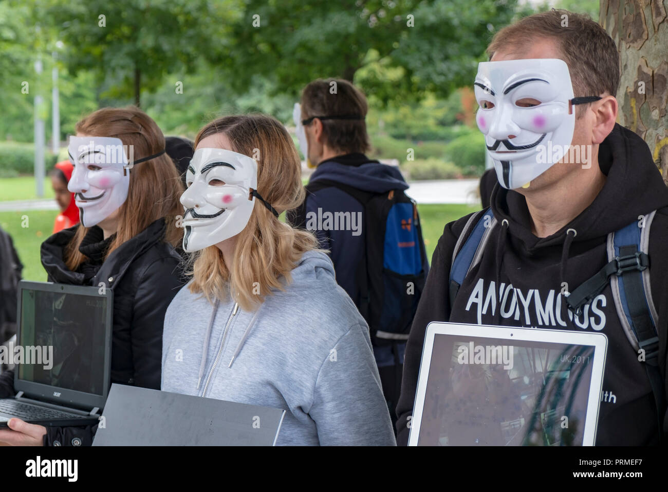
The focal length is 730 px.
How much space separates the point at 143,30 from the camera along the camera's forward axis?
905 cm

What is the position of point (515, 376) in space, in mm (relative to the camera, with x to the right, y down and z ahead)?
(418, 301, 1692)

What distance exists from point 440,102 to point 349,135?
21.3 m

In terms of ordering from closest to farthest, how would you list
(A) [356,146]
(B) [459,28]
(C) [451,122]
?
(A) [356,146] → (B) [459,28] → (C) [451,122]

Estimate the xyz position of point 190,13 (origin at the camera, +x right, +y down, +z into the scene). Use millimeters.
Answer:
(-1868, -3018, 9539)

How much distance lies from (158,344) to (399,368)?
169cm

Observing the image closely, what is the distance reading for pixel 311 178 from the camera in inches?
176

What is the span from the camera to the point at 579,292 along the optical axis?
188 centimetres

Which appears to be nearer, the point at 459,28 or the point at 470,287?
the point at 470,287

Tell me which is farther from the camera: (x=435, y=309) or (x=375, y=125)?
(x=375, y=125)

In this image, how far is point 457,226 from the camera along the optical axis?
2.24m

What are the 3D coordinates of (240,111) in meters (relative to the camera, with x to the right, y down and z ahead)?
(-0.38, -0.54, 2.95)

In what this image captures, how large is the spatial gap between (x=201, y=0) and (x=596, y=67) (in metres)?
8.27

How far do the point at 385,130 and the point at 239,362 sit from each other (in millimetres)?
23129

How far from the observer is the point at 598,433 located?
1.78 m

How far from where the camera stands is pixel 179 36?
949cm

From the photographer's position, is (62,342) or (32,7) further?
(32,7)

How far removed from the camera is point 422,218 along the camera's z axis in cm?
1257

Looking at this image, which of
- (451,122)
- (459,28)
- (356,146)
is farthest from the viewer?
(451,122)

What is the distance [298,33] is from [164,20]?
1.70 meters

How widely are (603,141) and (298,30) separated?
779cm

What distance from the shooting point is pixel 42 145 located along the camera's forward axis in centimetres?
2141
